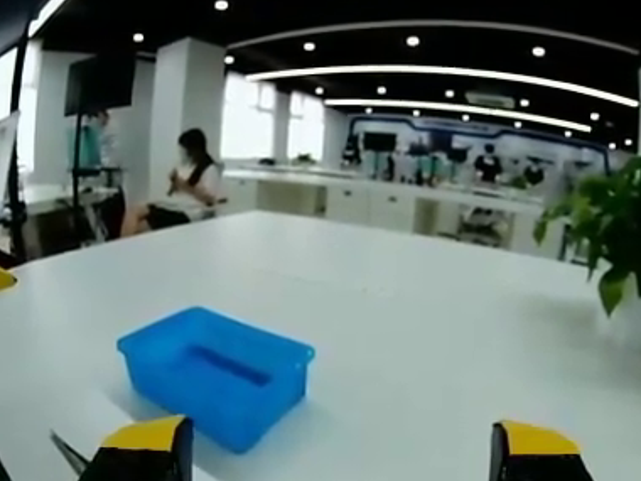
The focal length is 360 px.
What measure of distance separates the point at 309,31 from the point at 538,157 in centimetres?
354.2

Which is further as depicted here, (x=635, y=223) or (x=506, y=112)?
(x=506, y=112)

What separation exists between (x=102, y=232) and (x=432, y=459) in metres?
2.493

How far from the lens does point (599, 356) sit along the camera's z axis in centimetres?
39.0

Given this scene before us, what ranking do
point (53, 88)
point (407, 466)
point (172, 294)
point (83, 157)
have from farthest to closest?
1. point (53, 88)
2. point (83, 157)
3. point (172, 294)
4. point (407, 466)

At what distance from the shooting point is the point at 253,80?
5268 millimetres

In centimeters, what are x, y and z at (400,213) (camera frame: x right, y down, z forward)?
(63.1, -21.4, 276.2)

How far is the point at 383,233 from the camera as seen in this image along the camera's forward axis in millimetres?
1126

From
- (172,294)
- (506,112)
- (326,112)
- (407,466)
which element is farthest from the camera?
(326,112)

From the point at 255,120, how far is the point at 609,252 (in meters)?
5.626

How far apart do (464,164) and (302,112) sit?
260.3cm

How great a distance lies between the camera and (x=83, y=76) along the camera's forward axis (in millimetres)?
1471

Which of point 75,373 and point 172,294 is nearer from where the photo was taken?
point 75,373

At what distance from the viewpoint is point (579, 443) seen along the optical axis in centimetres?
23.9

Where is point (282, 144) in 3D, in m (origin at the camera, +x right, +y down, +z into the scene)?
(-0.610, -1.525, 5.502)

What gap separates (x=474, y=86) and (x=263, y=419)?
5452 mm

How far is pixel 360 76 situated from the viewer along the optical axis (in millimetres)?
5316

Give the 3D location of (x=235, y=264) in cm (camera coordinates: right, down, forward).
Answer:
(-18.0, 4.9, 73.6)

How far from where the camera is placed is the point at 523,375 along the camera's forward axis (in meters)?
0.369

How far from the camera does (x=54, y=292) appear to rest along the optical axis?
0.497 m

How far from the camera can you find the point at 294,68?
499.2 cm

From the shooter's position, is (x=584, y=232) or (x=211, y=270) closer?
(x=584, y=232)

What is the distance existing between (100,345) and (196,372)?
14.8 centimetres
